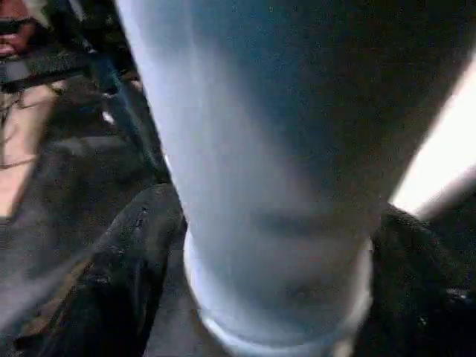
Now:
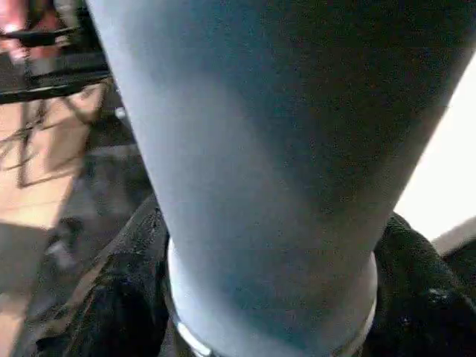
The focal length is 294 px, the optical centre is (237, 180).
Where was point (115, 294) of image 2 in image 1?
on the gripper
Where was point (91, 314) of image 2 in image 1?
on the gripper
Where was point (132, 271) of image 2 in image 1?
on the gripper
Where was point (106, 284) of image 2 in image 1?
on the gripper
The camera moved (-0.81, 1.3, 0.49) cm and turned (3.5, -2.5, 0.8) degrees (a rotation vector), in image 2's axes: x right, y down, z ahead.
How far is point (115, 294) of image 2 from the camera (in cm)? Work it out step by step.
Same point in image 1: it moves with the camera, so can't triangulate
Depth ≈ 6.1 cm
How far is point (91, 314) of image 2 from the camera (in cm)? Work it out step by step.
Same point in image 1: it moves with the camera, so can't triangulate
Depth ≈ 5.7 cm
